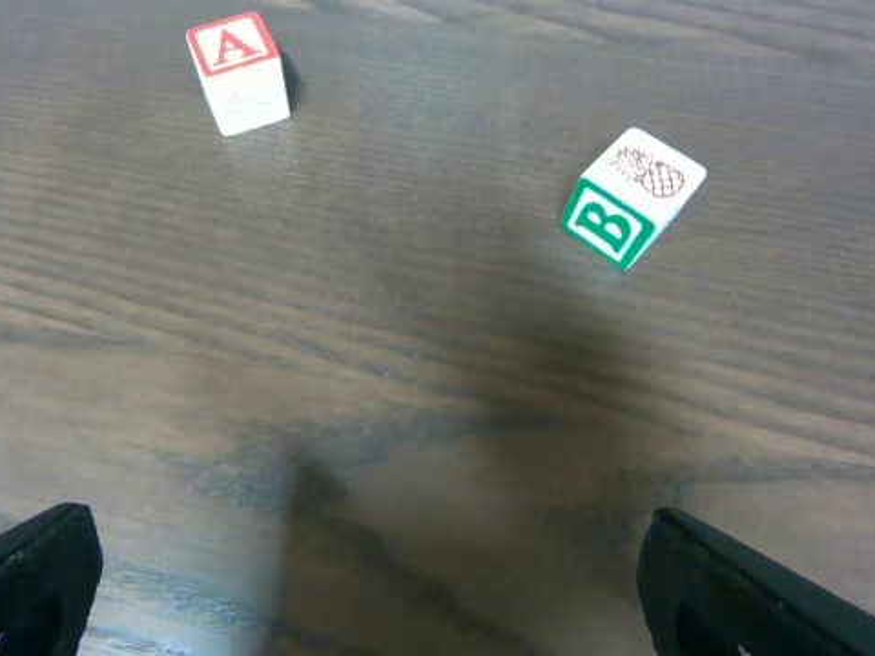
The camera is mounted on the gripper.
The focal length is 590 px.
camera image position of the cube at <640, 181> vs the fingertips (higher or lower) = Higher
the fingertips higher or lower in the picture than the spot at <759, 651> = Higher
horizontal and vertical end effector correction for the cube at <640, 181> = Right 91 mm, then up 31 mm
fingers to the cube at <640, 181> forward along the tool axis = 123 mm
